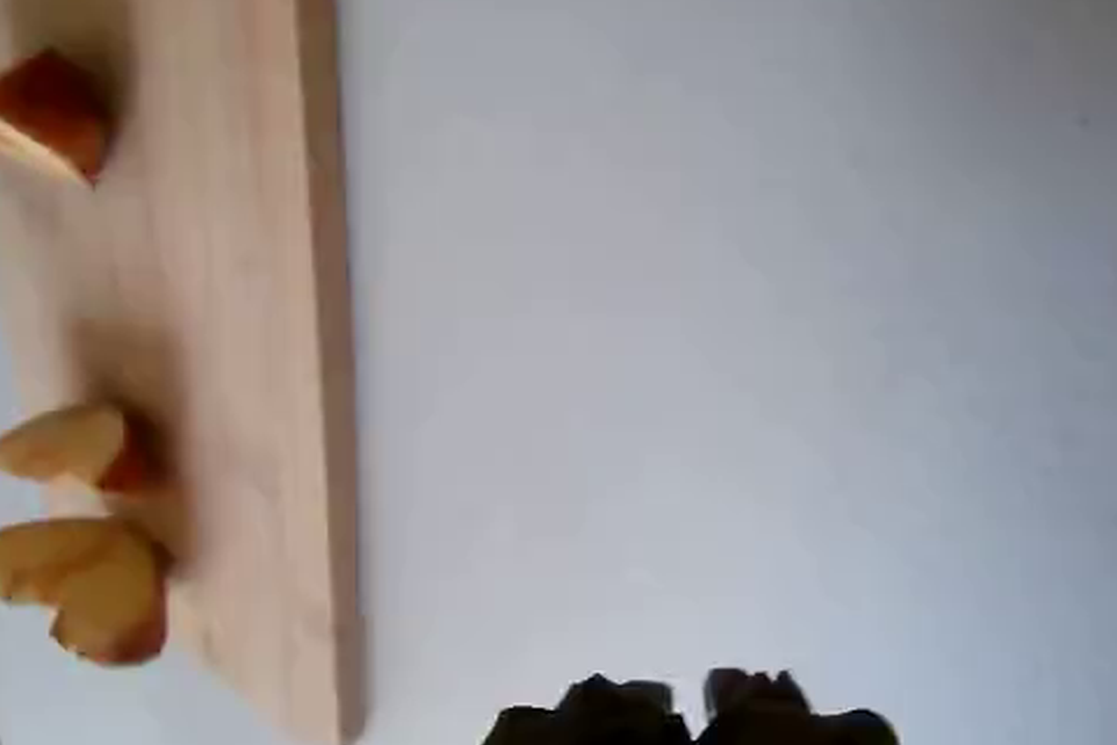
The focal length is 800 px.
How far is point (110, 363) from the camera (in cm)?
23.1
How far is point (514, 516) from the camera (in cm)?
17.4
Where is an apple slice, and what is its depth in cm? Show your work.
Location: (40, 110)
Endpoints: (8, 154), (69, 63)
Span in pixels = sqrt((69 - 8)**2 + (154 - 63)**2) = 110 px
Actual span ~ 2.5 cm
Depth = focal length * actual span / span in pixels = 800 * 2.5 / 110 = 18.2 cm
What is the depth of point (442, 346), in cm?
16.8
